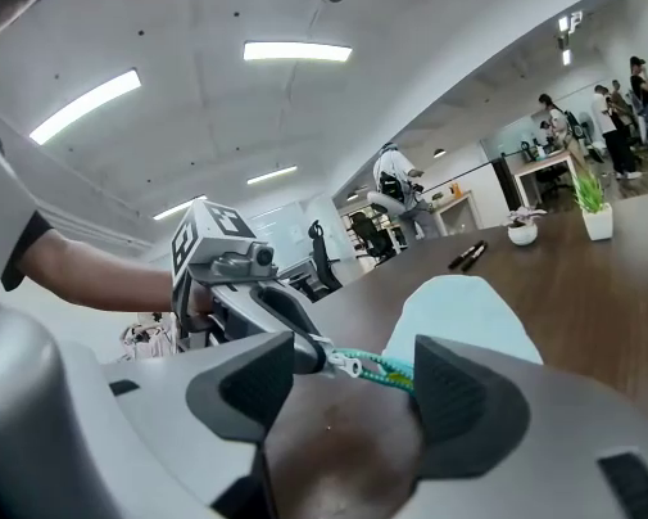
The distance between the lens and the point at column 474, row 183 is 204.5 cm.
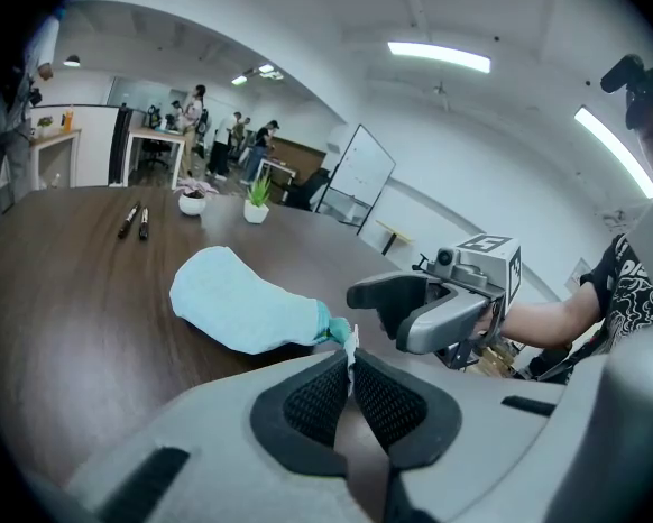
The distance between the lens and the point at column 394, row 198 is 283.3 cm.
